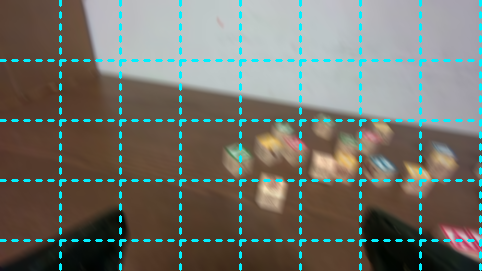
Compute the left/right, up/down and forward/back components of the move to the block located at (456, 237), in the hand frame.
Right 236 mm; down 147 mm; forward 121 mm

